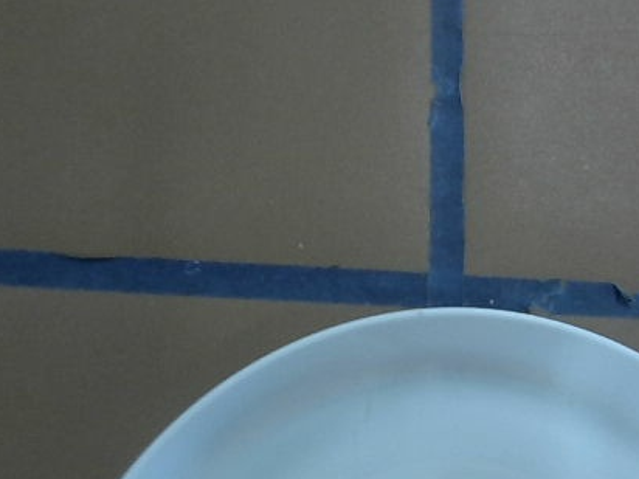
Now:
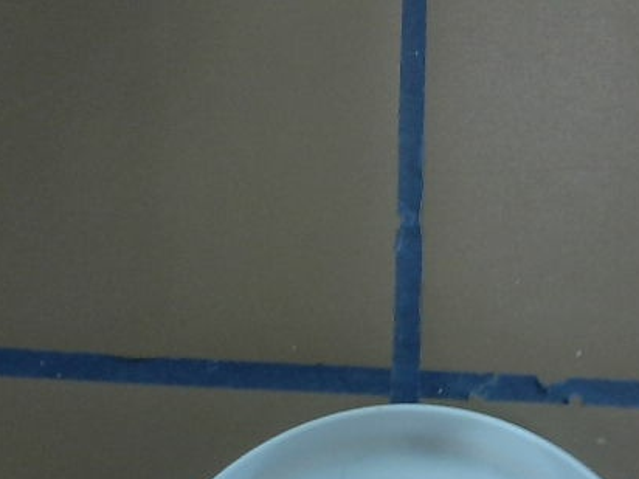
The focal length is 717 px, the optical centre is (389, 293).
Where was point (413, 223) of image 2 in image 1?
[451, 93]
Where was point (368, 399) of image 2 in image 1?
[399, 311]
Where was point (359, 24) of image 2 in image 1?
out of view
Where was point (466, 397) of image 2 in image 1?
[526, 309]
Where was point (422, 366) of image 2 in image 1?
[468, 271]
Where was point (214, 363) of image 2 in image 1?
[195, 265]
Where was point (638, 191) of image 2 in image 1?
out of view
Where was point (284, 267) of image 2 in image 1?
[287, 145]
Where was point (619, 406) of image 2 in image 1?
out of view
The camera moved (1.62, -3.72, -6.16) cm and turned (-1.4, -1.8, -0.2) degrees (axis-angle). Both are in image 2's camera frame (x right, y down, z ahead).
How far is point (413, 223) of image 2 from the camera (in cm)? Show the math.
Same point in image 1: (451, 93)
Lens distortion: small
With the camera's turn undone = (451, 93) rotated by (1.4, 1.8, 0.2) degrees = (475, 74)
Disparity in y = 74 - 223 = -149 px
Pixels from centre = 74 - 293 = -219 px
Depth = (focal length × move down - pixels from centre × move ahead) / disparity = (717 × (-3.72) - (-219) × (-6.16)) / (-149) = (-2667.24 - 1349.04) / (-149) = -4016.28 / (-149) = 27.0 cm
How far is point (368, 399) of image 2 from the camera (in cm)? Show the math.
Same point in image 1: (399, 311)
Lens distortion: small
With the camera's turn undone = (399, 311) rotated by (1.4, 1.8, 0.2) degrees = (422, 294)
Disparity in y = 294 - 399 = -105 px
Pixels from centre = 294 - 293 = 1 px
Depth = (focal length × move down - pixels from centre × move ahead) / disparity = (717 × (-3.72) - 1 × (-6.16)) / (-105) = (-2667.24 - (-6.16)) / (-105) = -2661.08 / (-105) = 25.3 cm
